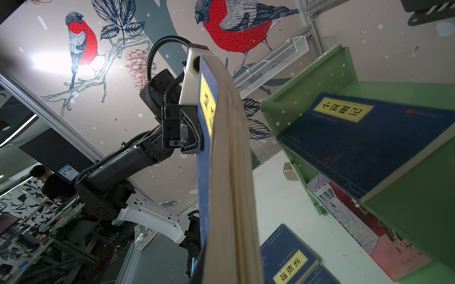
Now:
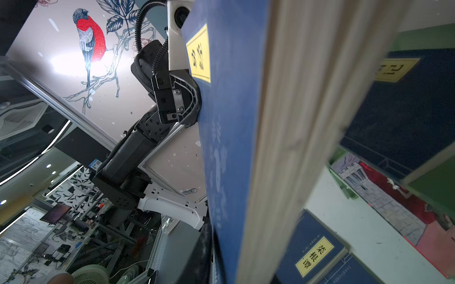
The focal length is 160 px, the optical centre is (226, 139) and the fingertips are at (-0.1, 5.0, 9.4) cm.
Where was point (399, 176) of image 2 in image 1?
[358, 196]
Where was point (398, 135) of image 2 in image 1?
[358, 164]
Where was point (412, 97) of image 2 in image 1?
[367, 135]
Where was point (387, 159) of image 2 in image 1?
[350, 182]
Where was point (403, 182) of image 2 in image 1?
[360, 201]
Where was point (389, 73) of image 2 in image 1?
[352, 114]
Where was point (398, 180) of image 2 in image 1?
[357, 199]
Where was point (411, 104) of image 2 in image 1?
[367, 141]
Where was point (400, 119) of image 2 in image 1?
[359, 151]
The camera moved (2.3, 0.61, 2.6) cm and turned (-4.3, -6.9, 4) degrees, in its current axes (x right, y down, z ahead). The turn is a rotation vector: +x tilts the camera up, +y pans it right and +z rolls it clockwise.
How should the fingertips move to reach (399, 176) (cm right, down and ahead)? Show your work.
Same point in image 1: (358, 196)
Lens distortion: small
With the camera's turn undone = (358, 196) rotated by (4.3, 6.9, -4) degrees = (394, 178)
Disparity in x = 394 - 399 = -5 px, too small to triangulate
Estimated depth ≈ 12.8 cm
Right of the camera ≈ 13.9 cm
Down from the camera ≈ 2.8 cm
Offset = (right, down, depth) - fingertips = (13.9, 2.8, 12.8) - (-0.1, 5.0, 9.4) = (14.0, -2.2, 3.4) cm
Between the fingers? no
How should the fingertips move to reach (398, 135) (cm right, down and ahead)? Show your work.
Same point in image 1: (358, 164)
Lens distortion: small
With the camera's turn undone = (358, 164) rotated by (4.3, 6.9, -4) degrees = (394, 143)
Disparity in y = 143 - 135 = 8 px, too small to triangulate
Estimated depth ≈ 14.6 cm
Right of the camera = (x - centre x) · depth / focal length = (398 - 226) · 14.6 / 160 = 15.7 cm
Down from the camera = (y - centre y) · depth / focal length = (135 - 139) · 14.6 / 160 = -0.4 cm
Offset = (right, down, depth) - fingertips = (15.7, -0.4, 14.6) - (-0.1, 5.0, 9.4) = (15.8, -5.4, 5.2) cm
Between the fingers? no
